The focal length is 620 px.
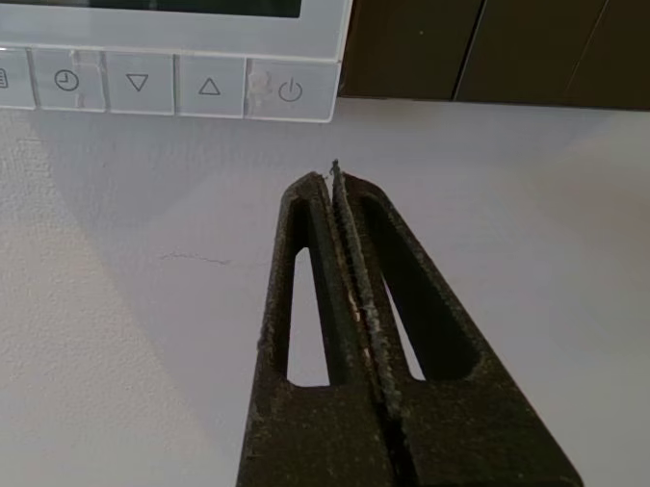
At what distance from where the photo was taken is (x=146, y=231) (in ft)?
0.651

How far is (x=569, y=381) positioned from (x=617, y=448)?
71mm

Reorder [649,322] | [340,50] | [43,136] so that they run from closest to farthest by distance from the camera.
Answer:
[340,50]
[43,136]
[649,322]

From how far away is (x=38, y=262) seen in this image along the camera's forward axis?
0.201 metres

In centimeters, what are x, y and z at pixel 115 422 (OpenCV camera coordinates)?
(-9.1, 7.8, 26.3)

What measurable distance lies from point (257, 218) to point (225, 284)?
0.108 ft

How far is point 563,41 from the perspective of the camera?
15.1cm

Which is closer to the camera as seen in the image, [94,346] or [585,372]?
[94,346]

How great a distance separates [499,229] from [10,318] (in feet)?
0.582

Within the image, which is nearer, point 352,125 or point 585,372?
point 352,125

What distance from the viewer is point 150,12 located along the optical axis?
0.407 ft

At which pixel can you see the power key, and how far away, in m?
[290,90], 0.139 m

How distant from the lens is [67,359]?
234mm

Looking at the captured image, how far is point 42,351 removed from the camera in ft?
0.753

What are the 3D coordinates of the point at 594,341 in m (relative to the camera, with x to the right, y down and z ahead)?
(0.109, 0.040, 0.271)

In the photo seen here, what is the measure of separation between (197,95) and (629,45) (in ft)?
0.338

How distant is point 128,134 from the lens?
16.8cm

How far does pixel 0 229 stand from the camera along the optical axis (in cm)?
18.9
